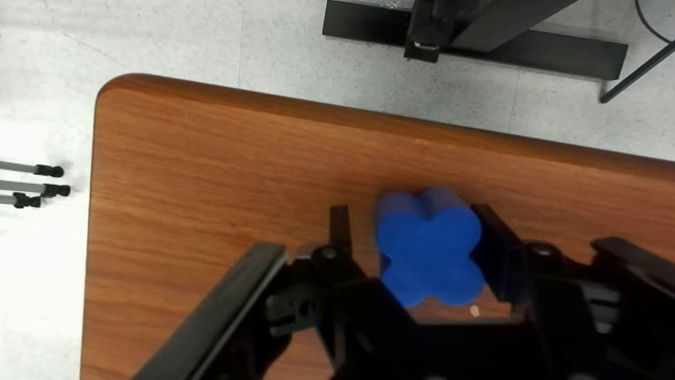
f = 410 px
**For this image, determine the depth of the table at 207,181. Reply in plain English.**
I'd estimate 0.189 m.

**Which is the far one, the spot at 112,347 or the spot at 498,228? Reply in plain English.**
The spot at 112,347, by depth.

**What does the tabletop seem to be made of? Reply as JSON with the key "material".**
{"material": "wood or wood-look laminate"}

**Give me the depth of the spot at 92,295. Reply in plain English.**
It's about 0.209 m away.

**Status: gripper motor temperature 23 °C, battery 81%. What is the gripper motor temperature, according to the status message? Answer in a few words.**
23 °C

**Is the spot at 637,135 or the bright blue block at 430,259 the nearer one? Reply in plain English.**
I'd say the bright blue block at 430,259.

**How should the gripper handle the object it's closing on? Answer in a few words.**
Grip opposite sides evenly, lift straight up

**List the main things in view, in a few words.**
Gripper, blue lobed block, table, floor, black metal stand

